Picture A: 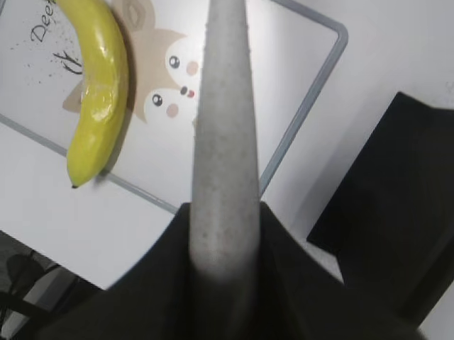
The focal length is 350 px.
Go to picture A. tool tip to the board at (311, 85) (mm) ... 209
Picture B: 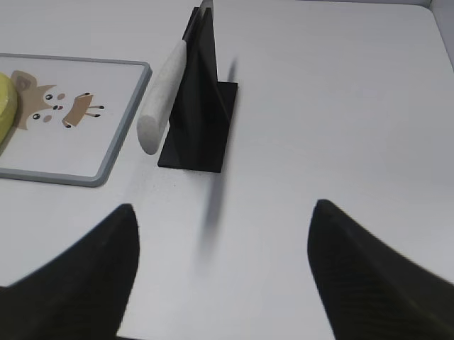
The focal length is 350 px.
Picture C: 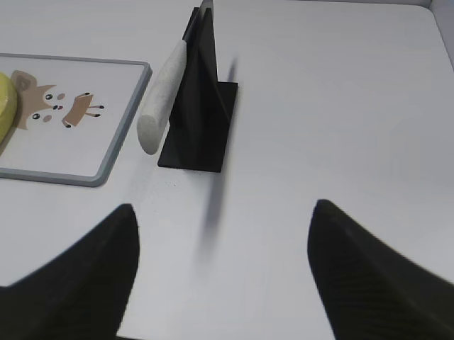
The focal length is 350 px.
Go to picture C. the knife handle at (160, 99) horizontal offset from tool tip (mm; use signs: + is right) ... -50
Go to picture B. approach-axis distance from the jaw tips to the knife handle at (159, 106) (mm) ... 175
